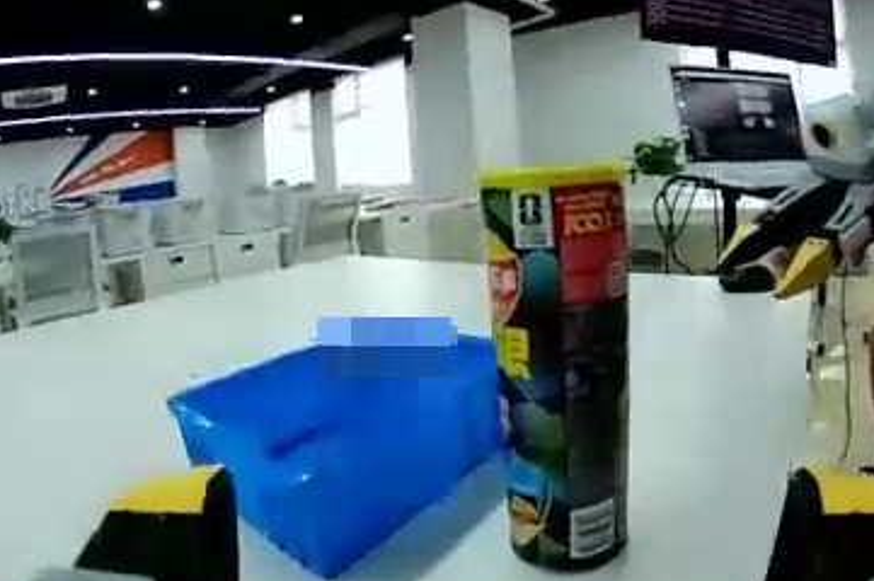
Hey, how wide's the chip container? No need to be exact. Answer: Approximately 58 mm
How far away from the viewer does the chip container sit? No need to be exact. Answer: Approximately 212 mm
